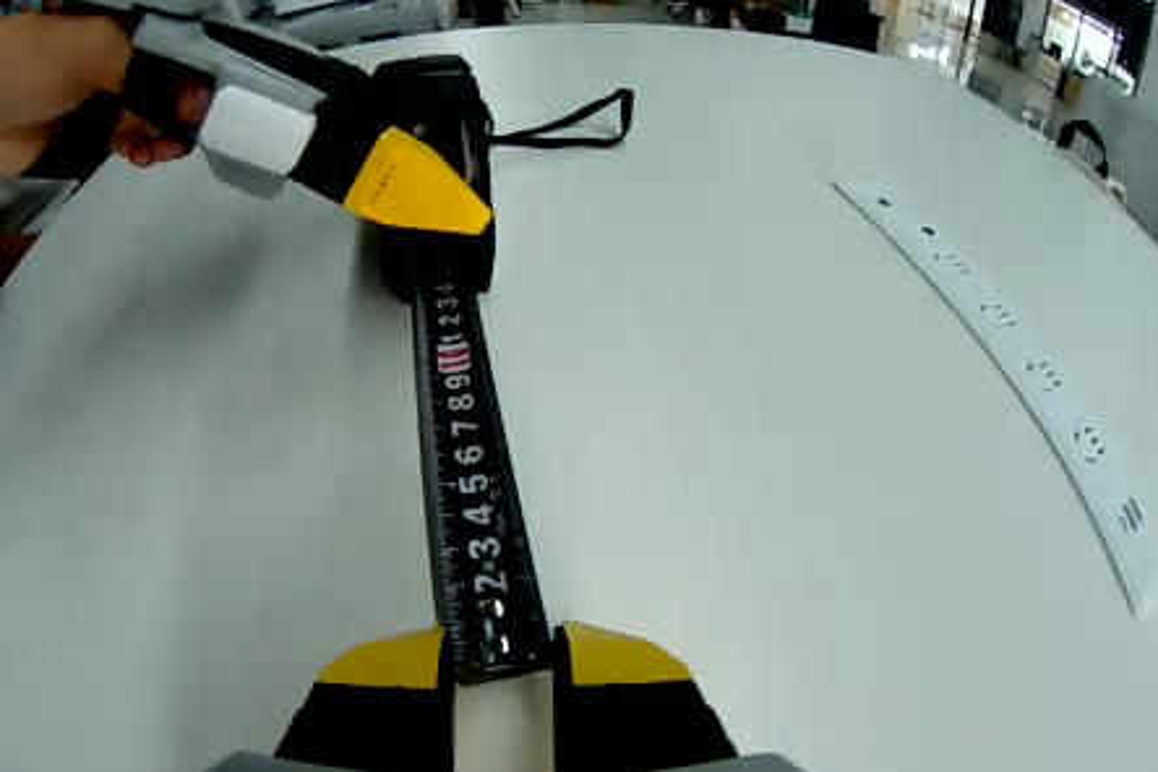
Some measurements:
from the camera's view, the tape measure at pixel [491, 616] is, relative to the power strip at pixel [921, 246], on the left.
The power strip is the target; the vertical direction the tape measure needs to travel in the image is up.
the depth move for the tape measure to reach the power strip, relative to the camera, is farther
